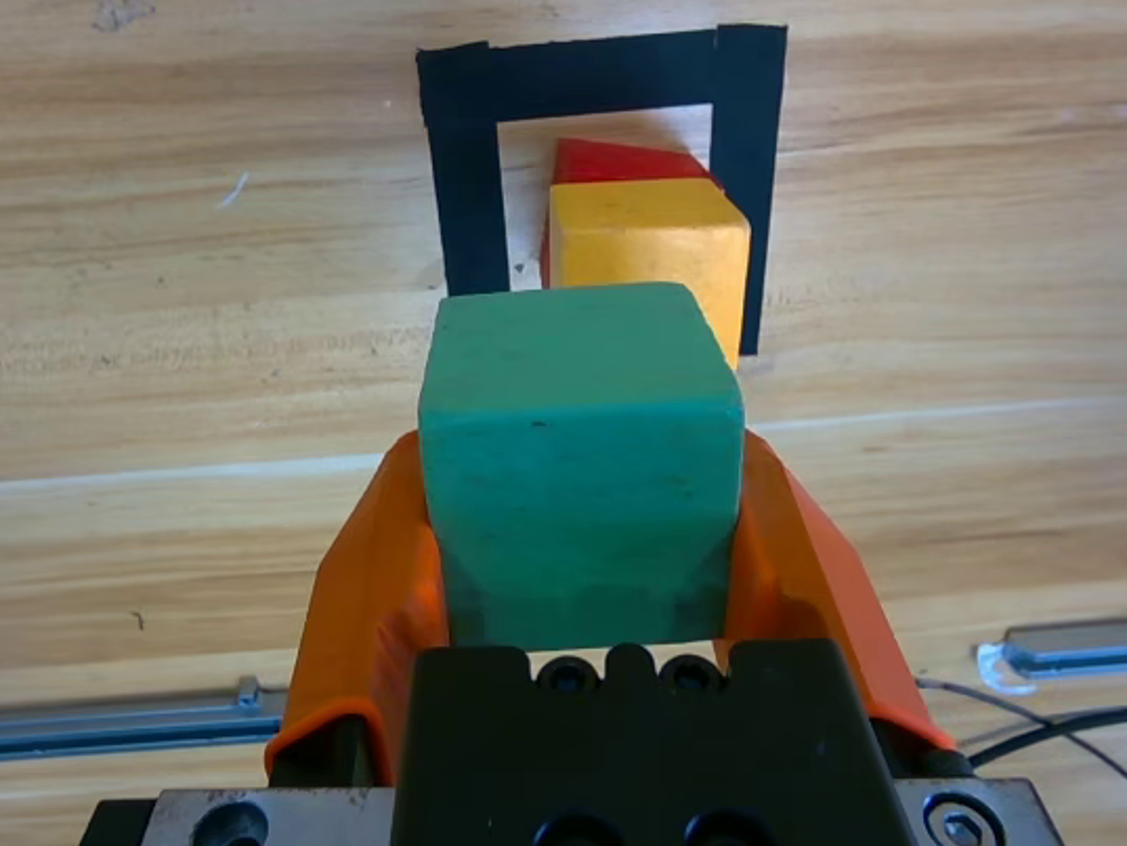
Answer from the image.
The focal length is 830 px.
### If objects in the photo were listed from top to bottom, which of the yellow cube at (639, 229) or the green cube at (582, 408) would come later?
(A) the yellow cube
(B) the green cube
B

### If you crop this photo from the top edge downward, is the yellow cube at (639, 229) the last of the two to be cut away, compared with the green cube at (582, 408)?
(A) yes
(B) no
B

